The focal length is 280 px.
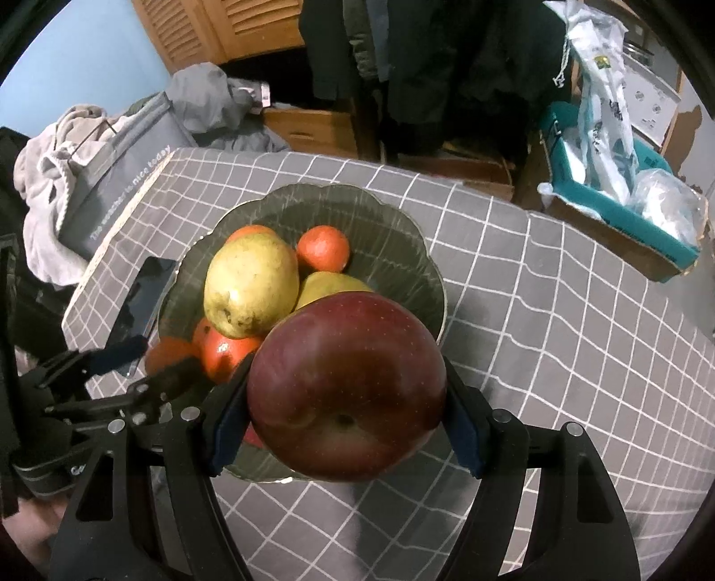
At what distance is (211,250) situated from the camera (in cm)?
25.3

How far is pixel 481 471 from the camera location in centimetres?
5.8

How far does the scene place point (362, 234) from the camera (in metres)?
0.251

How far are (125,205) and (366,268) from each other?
469 millimetres

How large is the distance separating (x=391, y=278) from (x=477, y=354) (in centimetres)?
9.3

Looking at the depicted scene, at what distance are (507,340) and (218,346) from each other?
21.2 cm

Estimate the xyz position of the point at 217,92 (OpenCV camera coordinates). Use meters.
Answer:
(-0.334, -0.513, 0.527)

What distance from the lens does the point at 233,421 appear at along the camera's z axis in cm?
7.9

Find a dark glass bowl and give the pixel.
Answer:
[384,233]

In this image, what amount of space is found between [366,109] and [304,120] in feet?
0.619

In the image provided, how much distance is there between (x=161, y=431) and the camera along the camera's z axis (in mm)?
66

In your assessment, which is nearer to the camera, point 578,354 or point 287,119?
point 578,354

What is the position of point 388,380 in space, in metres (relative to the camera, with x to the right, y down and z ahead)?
(0.012, 0.027, 0.077)

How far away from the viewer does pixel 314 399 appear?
0.076m

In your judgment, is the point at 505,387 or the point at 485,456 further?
the point at 505,387

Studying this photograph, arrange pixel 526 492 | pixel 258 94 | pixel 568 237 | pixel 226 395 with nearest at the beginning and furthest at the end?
pixel 226 395
pixel 526 492
pixel 568 237
pixel 258 94

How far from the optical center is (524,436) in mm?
59

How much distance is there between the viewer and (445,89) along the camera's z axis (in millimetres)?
352

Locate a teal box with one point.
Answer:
(626, 215)
